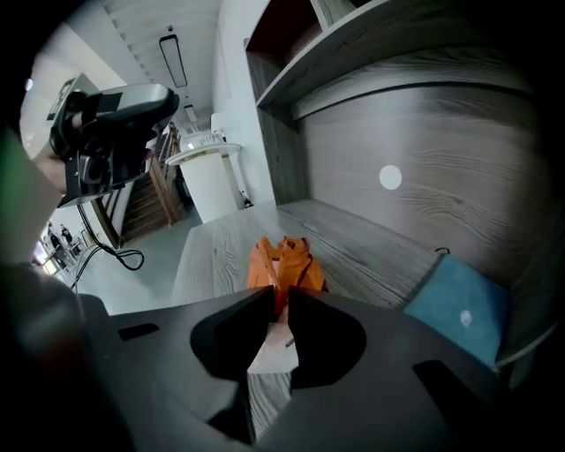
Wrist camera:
Tell me how far into the scene pixel <381, 300> sits, measured from the camera. (Unit: cm) 13.4 centimetres.
Report the depth value at pixel <361, 150>. (Unit: cm) 24.3 centimetres.
In this picture, how far from the camera is pixel <386, 244>? (Unit: cm) 21.6 centimetres.
Give me the range from the camera to pixel <196, 294>. (Unit: cm) 19.0 centimetres.
Depth of pixel <161, 276> from the viewer? (Unit: cm) 102.7 centimetres.
Give me the direct distance from pixel <386, 244> to pixel <361, 150>. (Unit: cm) 20.2 centimetres.
From this vantage point, how far off is pixel <248, 259>? (Unit: cm) 25.1 centimetres.
